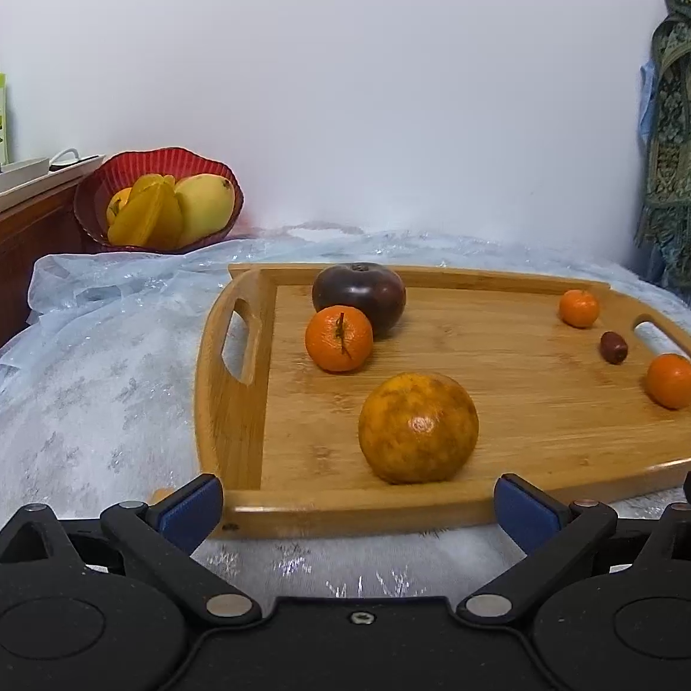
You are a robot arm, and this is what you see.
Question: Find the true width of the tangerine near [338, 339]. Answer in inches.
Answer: about 1.6 inches

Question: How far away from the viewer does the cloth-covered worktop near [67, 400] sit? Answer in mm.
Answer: about 250 millimetres

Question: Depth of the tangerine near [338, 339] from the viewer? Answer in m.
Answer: about 0.257 metres

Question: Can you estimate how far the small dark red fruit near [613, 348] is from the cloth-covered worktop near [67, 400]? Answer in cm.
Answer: about 39.8 centimetres

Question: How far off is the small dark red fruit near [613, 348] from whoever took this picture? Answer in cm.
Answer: about 30.4 centimetres

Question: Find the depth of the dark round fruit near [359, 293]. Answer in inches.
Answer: about 11.2 inches

